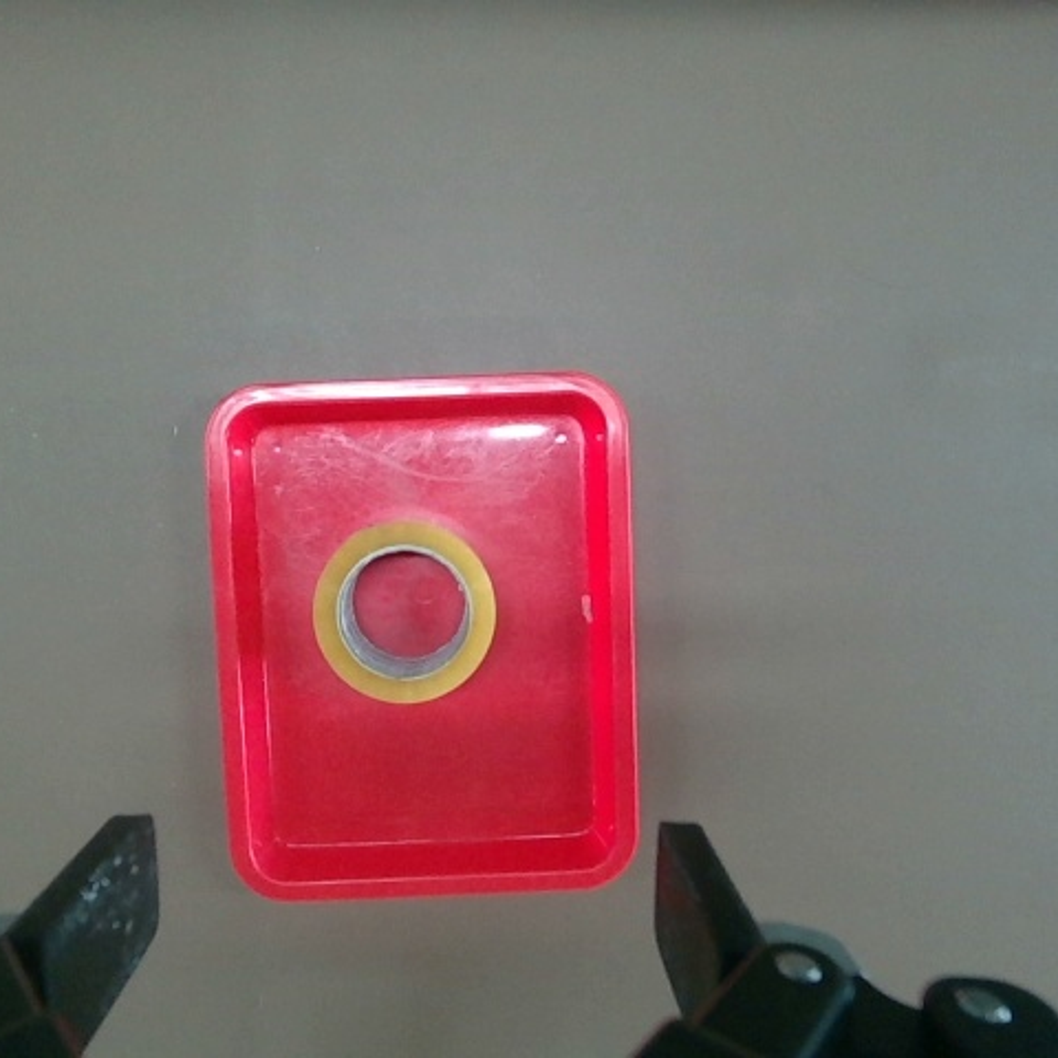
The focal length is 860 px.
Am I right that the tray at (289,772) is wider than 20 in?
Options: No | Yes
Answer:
No
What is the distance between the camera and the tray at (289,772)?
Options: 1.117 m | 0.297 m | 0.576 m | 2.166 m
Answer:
0.576 m
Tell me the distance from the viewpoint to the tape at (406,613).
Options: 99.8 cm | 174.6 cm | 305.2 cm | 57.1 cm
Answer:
57.1 cm
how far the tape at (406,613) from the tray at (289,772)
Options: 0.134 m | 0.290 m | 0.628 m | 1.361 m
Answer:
0.134 m
